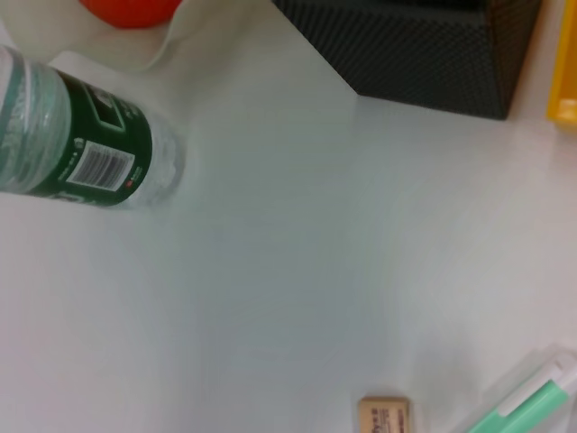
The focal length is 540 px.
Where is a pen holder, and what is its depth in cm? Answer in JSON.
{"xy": [415, 46], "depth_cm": 17.8}
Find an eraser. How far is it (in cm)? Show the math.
Location: (385, 418)
Endpoints: (357, 414), (409, 414)
Size in the image = 409 - 357 = 52 px
Physical size ≈ 2.2 cm
Distance from the camera = focal length * physical size / size in the image = 540 * 2.2 / 52 = 22.8 cm
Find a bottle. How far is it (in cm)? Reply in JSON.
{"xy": [82, 145], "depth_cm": 23.9}
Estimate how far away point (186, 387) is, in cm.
28.7
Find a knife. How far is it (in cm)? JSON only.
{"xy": [522, 409], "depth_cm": 21.1}
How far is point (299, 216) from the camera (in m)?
0.27
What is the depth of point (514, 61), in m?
0.21
